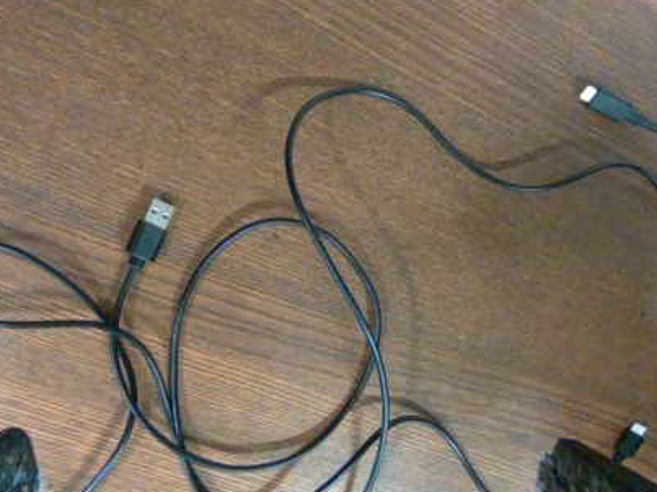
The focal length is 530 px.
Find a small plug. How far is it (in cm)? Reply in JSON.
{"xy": [150, 227], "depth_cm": 25.9}
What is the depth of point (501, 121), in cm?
30.1
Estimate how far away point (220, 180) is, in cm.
27.0
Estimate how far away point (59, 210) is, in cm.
25.4
